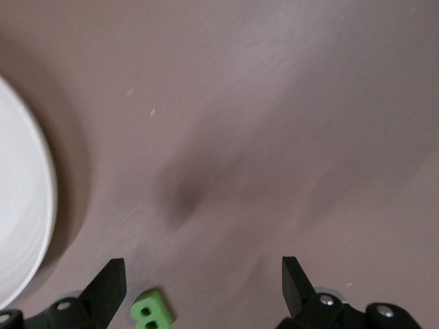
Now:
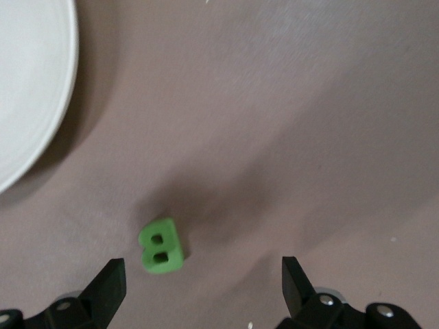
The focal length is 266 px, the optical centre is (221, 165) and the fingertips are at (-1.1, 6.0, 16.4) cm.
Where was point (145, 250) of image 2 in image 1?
[137, 322]
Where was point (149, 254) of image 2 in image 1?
[141, 324]
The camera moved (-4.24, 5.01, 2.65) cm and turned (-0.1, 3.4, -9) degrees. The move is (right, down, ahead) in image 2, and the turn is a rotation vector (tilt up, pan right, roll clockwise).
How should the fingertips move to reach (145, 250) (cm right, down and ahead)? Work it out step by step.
Same point in image 1: (137, 322)
Lens distortion: small
With the camera's turn undone = (137, 322) rotated by (0.1, -3.4, 9) degrees = (95, 308)
Parallax in y = 308 − 250 = 58 px
Pixels from centre = 308 − 165 = 143 px
Depth = (focal length × move down − pixels from centre × move ahead) ÷ parallax = (266 × 5.01 − 143 × 2.65) ÷ 58 = (1332.66 − 378.95) ÷ 58 = 953.71 ÷ 58 = 16.4 cm
Right of the camera = (x − centre x) × depth ÷ focal length = (145 − 221) × 16.4 ÷ 266 = -4.7 cm
Down from the camera = (y − centre y) × depth ÷ focal length = (250 − 165) × 16.4 ÷ 266 = 5.2 cm
From the fingertips = (right, down, depth) − fingertips = (-4.7, 5.2, 16.4) − (-1.1, 6.0, 16.4) = (-3.6, -0.8, 0.0) cm
Between the fingers? maybe
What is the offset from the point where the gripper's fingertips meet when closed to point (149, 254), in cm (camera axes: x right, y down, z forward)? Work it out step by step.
Same point in image 1: (141, 324)
Lens distortion: small
With the camera's turn undone = (141, 324) rotated by (0.1, -3.4, 9) degrees = (99, 311)
Parallax in y = 311 − 254 = 57 px
Pixels from centre = 311 − 165 = 146 px
Depth = (focal length × move down − pixels from centre × move ahead) ÷ parallax = (266 × 5.01 − 146 × 2.65) ÷ 57 = (1332.66 − 386.9) ÷ 57 = 945.76 ÷ 57 = 16.6 cm
Right of the camera = (x − centre x) × depth ÷ focal length = (149 − 221) × 16.6 ÷ 266 = -4.5 cm
Down from the camera = (y − centre y) × depth ÷ focal length = (254 − 165) × 16.6 ÷ 266 = 5.6 cm
From the fingertips = (right, down, depth) − fingertips = (-4.5, 5.6, 16.6) − (-1.1, 6.0, 16.4) = (-3.4, -0.4, 0.2) cm
Between the fingers? maybe
